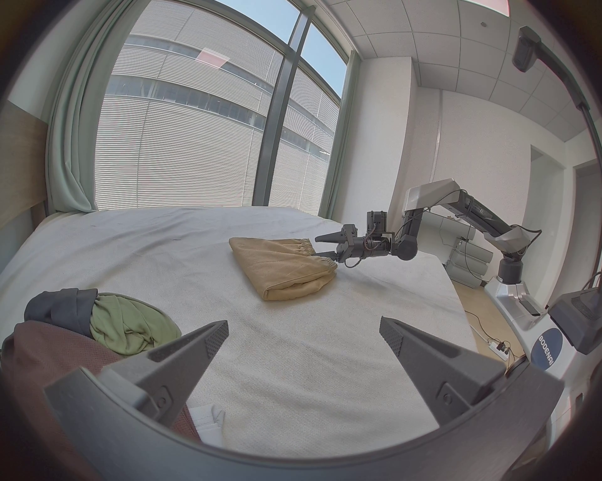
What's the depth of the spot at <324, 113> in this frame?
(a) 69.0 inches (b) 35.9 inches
a
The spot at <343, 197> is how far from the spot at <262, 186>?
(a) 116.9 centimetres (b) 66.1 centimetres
a
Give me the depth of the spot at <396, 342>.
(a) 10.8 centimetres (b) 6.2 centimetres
b
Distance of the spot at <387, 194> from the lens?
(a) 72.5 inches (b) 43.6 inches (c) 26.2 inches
a
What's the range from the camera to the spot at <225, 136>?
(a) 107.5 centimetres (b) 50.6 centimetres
a
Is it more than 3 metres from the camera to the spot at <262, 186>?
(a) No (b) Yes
a
